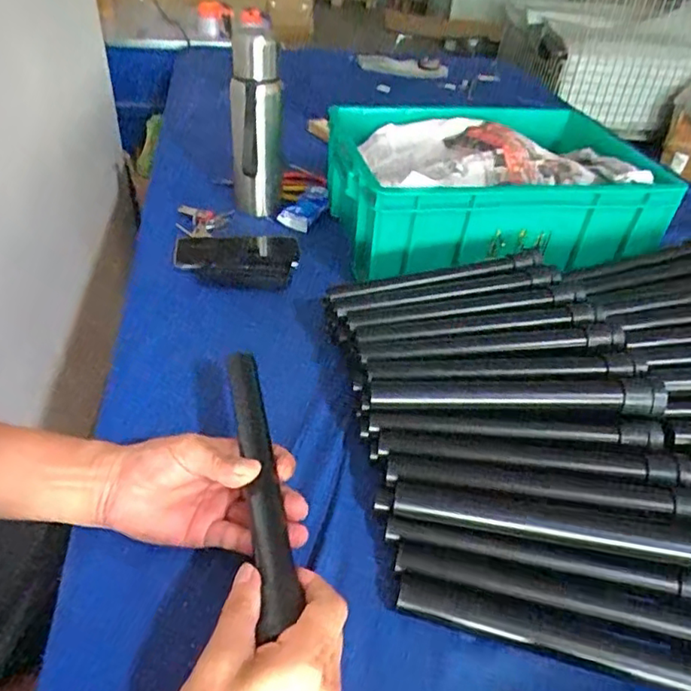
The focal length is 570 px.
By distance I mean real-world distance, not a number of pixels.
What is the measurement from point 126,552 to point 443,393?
0.278m

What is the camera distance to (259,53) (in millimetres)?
707

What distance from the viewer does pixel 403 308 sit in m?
0.582

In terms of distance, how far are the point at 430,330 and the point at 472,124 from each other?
0.417 meters

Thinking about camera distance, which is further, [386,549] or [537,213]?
[537,213]

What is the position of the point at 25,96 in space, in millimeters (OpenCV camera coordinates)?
(-733, -569, 1311)

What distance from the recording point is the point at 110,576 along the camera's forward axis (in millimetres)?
411

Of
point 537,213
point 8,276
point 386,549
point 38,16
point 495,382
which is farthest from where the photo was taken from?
point 8,276

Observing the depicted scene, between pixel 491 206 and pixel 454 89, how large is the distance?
1.000m

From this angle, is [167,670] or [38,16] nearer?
[167,670]

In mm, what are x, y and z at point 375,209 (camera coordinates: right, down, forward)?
(34, -150, 631)

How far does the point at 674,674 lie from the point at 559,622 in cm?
7.2

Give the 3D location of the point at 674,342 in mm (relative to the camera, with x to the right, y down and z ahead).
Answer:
(309, -2, 539)

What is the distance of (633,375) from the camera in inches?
19.77

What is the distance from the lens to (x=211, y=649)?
305 mm

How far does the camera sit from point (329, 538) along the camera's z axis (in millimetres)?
448

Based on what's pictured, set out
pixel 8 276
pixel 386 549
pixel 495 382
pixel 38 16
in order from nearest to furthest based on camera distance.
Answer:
pixel 386 549
pixel 495 382
pixel 38 16
pixel 8 276

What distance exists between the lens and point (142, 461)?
40.6cm

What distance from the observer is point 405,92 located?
164.8cm

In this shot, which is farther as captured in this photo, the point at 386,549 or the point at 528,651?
the point at 386,549

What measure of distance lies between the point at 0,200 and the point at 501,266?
1.296 meters

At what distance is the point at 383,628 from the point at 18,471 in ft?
0.896

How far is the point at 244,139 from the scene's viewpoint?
76.4 centimetres
